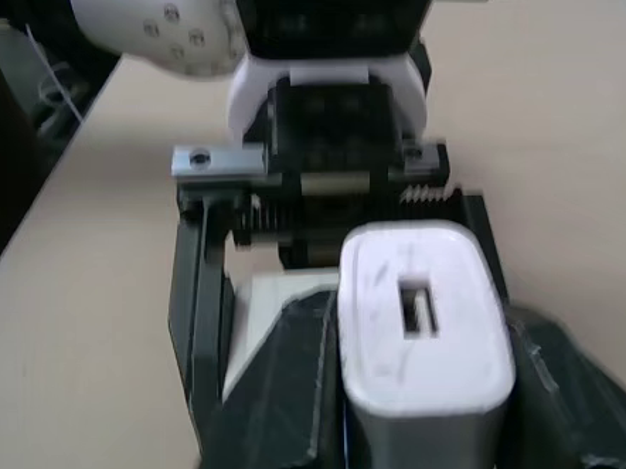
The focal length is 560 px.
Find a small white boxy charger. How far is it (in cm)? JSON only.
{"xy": [428, 366], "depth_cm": 7.3}
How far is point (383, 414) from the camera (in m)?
0.07
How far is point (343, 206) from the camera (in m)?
0.17
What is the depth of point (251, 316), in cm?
14.4
